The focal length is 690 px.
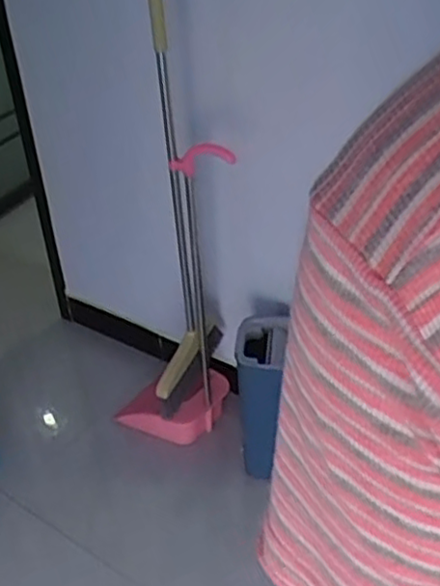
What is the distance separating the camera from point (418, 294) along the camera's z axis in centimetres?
20.3

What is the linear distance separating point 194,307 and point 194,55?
55.0cm

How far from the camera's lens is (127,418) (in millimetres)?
1741

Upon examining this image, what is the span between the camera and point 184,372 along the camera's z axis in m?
1.577

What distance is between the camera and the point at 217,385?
1713 millimetres

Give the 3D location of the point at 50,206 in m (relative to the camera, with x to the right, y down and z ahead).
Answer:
(-0.450, -0.229, 1.827)

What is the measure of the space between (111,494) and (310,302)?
1.476 meters

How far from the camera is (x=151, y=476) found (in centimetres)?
164.7

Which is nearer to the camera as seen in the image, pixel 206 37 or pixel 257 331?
pixel 206 37

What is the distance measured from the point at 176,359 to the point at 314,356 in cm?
131.8

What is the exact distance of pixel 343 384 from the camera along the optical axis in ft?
0.773

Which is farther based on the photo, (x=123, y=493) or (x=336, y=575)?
(x=123, y=493)

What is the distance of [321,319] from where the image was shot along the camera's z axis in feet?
0.770

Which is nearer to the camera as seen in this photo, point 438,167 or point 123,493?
point 438,167

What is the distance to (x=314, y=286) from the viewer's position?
235 millimetres

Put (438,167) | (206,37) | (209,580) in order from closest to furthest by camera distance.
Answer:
(438,167) → (206,37) → (209,580)

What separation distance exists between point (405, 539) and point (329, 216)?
0.116 meters

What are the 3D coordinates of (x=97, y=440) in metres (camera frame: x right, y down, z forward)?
(-0.311, 0.378, 1.736)

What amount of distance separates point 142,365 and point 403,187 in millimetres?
1732

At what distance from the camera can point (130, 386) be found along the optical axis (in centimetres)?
185.0

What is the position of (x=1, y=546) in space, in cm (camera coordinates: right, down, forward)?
(-48.9, 56.7, 150.5)

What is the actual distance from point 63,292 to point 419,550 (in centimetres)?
184.9

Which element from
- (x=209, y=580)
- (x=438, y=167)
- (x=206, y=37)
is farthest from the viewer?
(x=209, y=580)
